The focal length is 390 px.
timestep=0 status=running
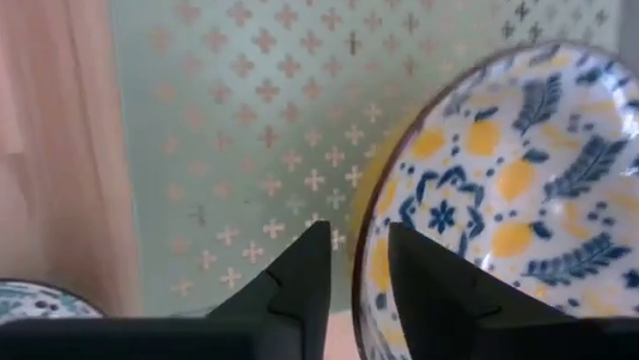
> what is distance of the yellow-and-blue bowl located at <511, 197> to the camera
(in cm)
Somewhere near 15.1 cm.
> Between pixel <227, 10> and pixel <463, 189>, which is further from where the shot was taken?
Pixel <227, 10> lies farther out.
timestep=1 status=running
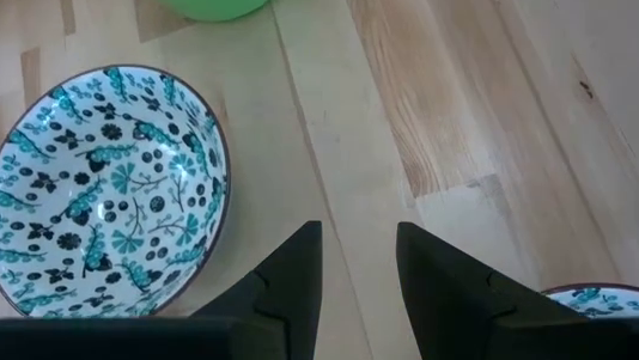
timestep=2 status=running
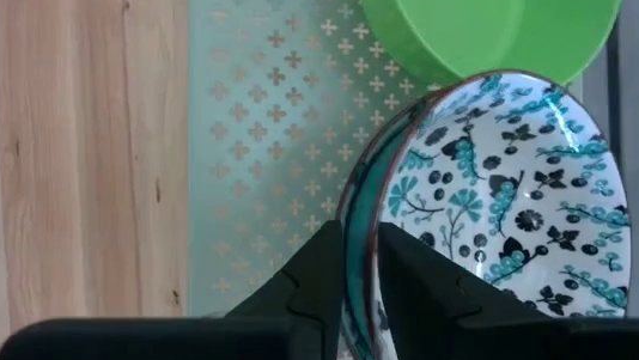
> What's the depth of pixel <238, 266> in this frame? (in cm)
The depth is 15.8 cm.
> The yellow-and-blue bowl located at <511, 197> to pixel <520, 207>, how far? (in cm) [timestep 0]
Close to 0.5 cm.
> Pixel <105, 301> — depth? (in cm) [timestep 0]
Roughly 24.7 cm from the viewpoint.
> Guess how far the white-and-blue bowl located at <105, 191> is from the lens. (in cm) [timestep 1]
21.8 cm, roughly.
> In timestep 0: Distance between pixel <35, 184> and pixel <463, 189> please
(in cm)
23.2 cm or so.
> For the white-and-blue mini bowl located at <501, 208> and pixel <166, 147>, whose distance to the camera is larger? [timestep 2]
The farther one is pixel <166, 147>.
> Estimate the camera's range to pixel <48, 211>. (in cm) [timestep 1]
I'd estimate 20.0 cm.
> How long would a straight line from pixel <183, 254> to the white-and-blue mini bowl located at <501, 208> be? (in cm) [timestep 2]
The distance is about 22.0 cm.
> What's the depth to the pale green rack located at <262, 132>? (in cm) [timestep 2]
16.1 cm or so.
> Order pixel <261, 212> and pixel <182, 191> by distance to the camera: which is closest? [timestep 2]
Pixel <261, 212> is in front.
